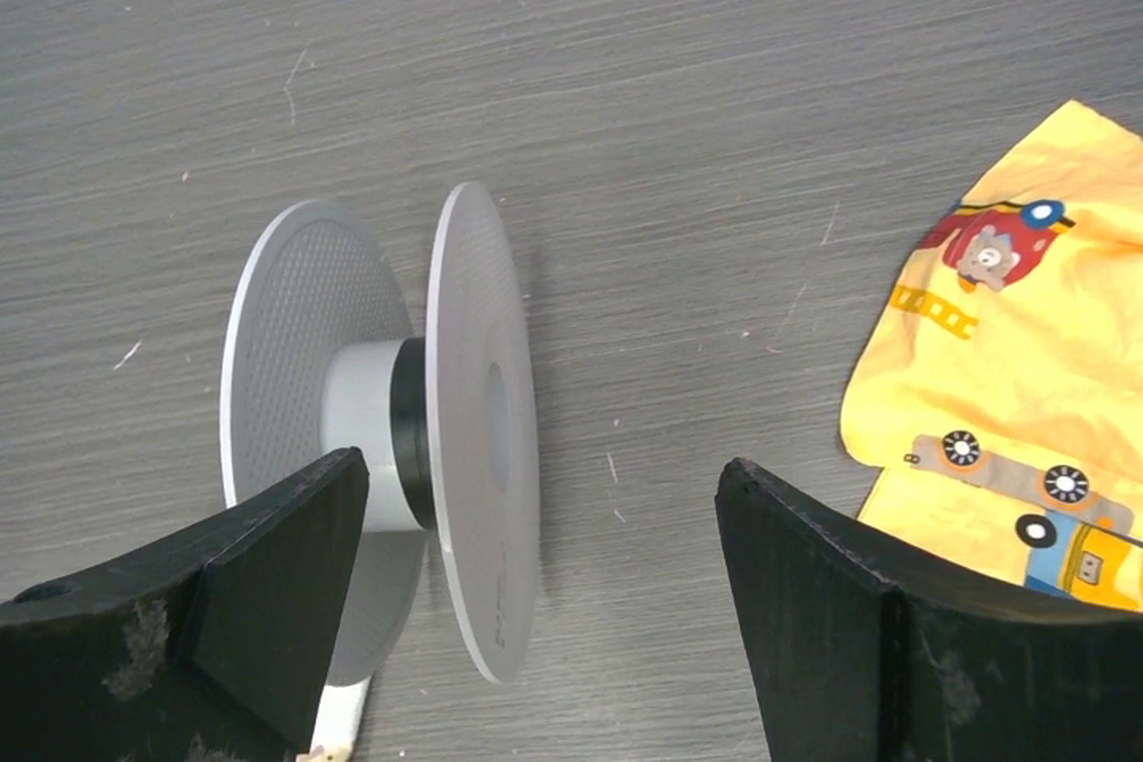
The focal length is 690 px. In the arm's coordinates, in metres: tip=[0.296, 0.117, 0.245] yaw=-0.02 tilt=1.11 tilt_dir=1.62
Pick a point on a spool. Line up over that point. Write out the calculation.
Spool: at (338, 381)
Spot straight below the gripper: (608, 519)
Error right in the picture ≈ -0.087 m
Error up in the picture ≈ 0.043 m
Picture right, in the arm's axes = (cos(yaw), sin(yaw)) = (cos(-0.02), sin(-0.02)) = (1.000, -0.020)
Picture up, in the arm's axes = (-sin(yaw), cos(yaw)) = (0.020, 1.000)
Move = error right × picture right + error up × picture up = -0.087 × (1.000, -0.020) + 0.043 × (0.020, 1.000) = (-0.086, 0.045) m
Target = tip + move = (0.296, 0.117) + (-0.086, 0.045) = (0.210, 0.162) m
Length of the move = √((-0.086)² + 0.045²) = 0.097 m
Lined up already (within 0.02 m)? 0.097 ≥ 0.02, so no
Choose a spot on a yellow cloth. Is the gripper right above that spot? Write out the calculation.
Yellow cloth: at (1039, 404)
Spot straight below the gripper: (608, 519)
Error right in the picture ≈ 0.212 m
Error up in the picture ≈ 0.051 m
Picture right, in the arm's axes = (cos(yaw), sin(yaw)) = (cos(-0.02), sin(-0.02)) = (1.000, -0.020)
Picture up, in the arm's axes = (-sin(yaw), cos(yaw)) = (0.020, 1.000)
Move = error right × picture right + error up × picture up = 0.212 × (1.000, -0.020) + 0.051 × (0.020, 1.000) = (0.213, 0.047) m
Target = tip + move = (0.296, 0.117) + (0.213, 0.047) = (0.509, 0.164) m
Length of the move = √(0.213² + 0.047²) = 0.218 m
Lined up (within 0.02 m)? 0.218 ≥ 0.02, so no
